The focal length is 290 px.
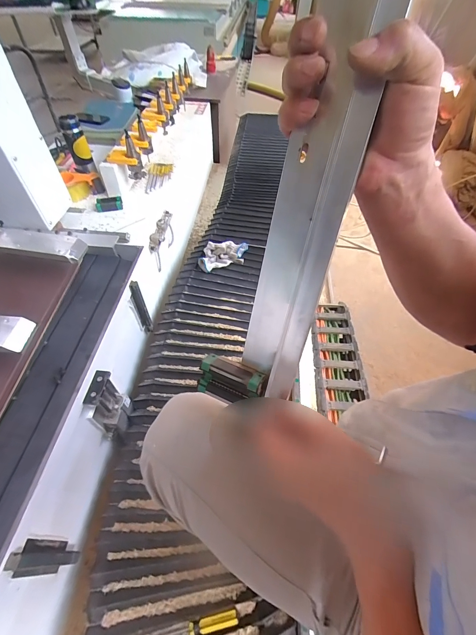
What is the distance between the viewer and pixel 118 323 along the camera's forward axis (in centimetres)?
84.4

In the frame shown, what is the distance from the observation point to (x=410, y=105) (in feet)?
0.683

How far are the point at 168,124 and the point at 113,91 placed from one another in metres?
0.603

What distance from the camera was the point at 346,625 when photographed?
0.319 meters

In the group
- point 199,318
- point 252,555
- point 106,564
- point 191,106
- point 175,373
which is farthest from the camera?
point 191,106

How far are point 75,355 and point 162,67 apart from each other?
1.762 meters

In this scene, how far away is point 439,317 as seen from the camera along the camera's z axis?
352mm

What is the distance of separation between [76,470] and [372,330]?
5.447 ft

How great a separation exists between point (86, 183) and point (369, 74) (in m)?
1.049

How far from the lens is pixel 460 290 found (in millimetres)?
330

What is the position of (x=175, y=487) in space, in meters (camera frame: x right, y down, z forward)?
(-0.073, 0.201, 0.345)

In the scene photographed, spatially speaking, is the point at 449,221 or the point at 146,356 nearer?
the point at 449,221

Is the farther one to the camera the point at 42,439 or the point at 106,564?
the point at 106,564

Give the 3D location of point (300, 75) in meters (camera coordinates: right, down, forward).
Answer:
(0.046, -0.178, 0.216)

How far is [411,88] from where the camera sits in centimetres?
20.3

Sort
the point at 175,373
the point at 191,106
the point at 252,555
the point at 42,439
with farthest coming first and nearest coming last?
the point at 191,106 → the point at 175,373 → the point at 42,439 → the point at 252,555

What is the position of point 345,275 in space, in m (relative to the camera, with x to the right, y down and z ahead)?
(0.696, -0.272, 1.890)

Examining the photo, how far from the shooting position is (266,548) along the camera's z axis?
0.323 metres

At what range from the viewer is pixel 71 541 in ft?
2.020

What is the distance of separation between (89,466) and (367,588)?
2.246ft

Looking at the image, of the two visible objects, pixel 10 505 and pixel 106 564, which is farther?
pixel 106 564

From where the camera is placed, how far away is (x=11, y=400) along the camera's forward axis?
560 millimetres

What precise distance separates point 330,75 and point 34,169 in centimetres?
83.1
